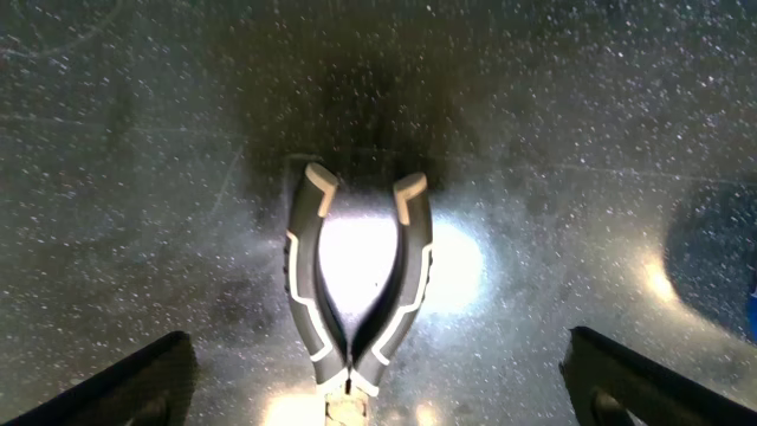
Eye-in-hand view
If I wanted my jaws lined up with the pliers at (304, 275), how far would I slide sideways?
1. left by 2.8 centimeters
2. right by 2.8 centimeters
1.
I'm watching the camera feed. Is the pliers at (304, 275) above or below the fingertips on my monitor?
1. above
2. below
1.
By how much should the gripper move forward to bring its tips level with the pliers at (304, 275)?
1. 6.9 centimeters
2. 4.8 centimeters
2.
